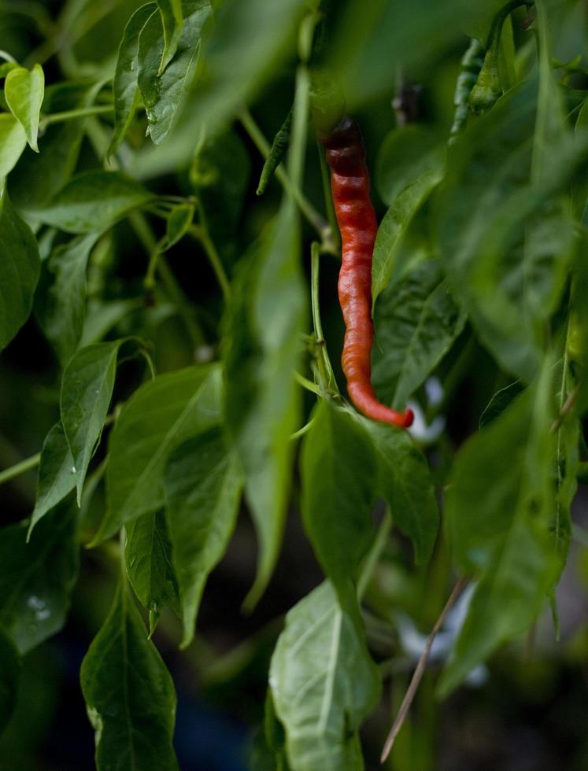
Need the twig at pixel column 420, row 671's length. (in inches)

Approximately 2.8 inches.

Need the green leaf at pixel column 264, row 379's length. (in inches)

Approximately 4.2 inches.

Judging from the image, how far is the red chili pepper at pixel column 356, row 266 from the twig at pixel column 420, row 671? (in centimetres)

Approximately 15.1 centimetres.

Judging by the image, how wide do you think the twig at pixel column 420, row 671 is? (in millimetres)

Approximately 3 millimetres.

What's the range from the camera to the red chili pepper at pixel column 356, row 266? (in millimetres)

Approximately 479 millimetres.

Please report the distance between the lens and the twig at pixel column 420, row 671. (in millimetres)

Approximately 450 millimetres.

